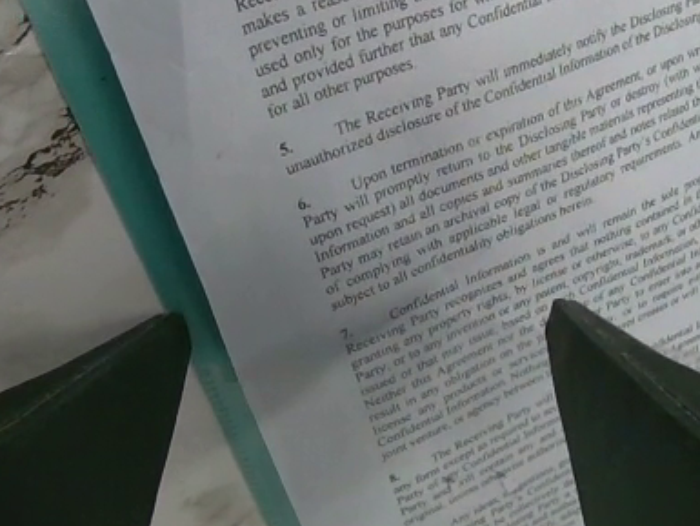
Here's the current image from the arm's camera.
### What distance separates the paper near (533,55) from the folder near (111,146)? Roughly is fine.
9 centimetres

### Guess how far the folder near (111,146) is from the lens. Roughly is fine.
14 centimetres

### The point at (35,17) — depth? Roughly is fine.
13 centimetres

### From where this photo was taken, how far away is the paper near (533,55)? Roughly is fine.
16 centimetres

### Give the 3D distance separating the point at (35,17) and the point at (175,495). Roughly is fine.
11 centimetres

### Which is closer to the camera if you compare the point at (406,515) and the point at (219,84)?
The point at (219,84)

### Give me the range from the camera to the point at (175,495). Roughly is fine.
17 centimetres

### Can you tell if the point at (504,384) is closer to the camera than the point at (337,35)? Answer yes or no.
No

